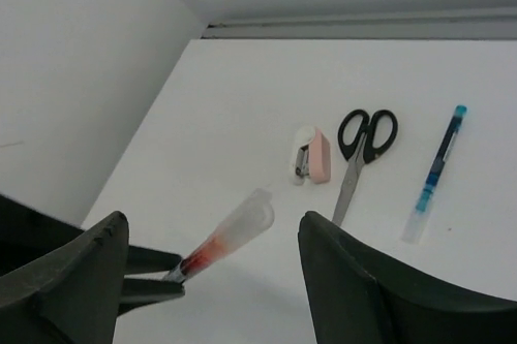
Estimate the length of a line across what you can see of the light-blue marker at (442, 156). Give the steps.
Real size ≈ 14.0 cm
Endpoints: (409, 241), (463, 105)
Size in pixels = sqrt((463 - 409)^2 + (241 - 105)^2) = 146 px
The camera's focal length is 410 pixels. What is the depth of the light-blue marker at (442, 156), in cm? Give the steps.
Depth = focal length * real size / size in pixels = 410 * 14.0 / 146 = 39.3 cm
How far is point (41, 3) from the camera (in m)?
0.693
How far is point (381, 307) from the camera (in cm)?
7.6
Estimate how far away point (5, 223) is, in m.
0.168
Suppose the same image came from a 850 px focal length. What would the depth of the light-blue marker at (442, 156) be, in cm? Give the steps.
Depth = focal length * real size / size in pixels = 850 * 14.0 / 146 = 81.5 cm
